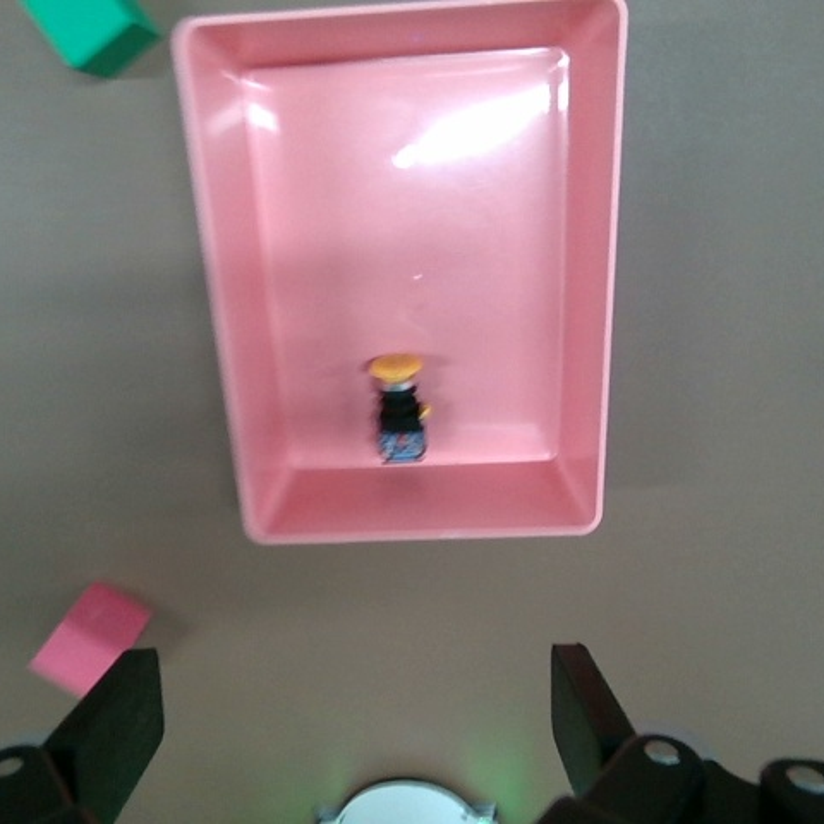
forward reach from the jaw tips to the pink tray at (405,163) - 32.5 cm.
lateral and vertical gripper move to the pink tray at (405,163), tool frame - 1.8 cm to the right, 19.9 cm up.
